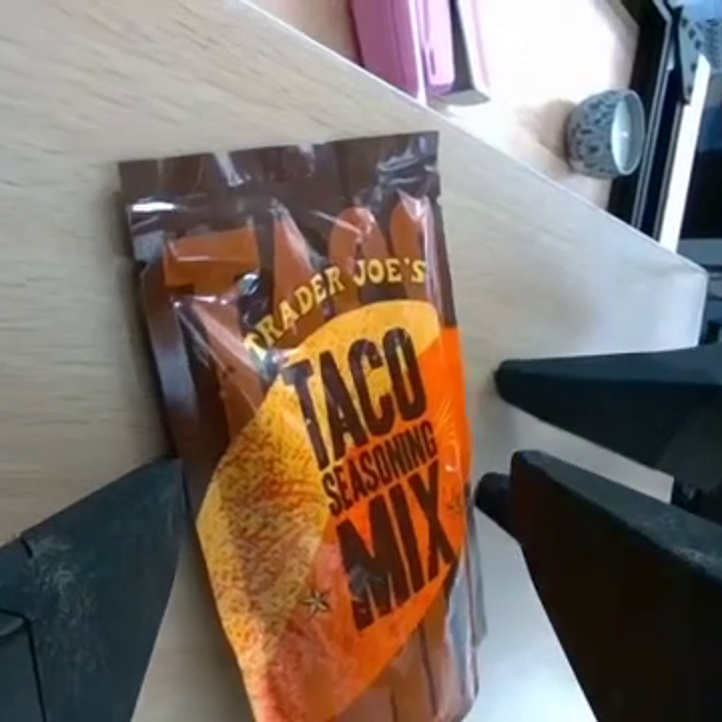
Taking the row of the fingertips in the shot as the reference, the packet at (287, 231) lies above it.
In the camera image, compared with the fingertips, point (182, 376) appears higher.
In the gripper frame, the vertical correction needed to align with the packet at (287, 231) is 3.9 cm up.
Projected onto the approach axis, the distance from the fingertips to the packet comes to 1.7 cm.
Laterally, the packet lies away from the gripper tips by 0.8 cm to the left.
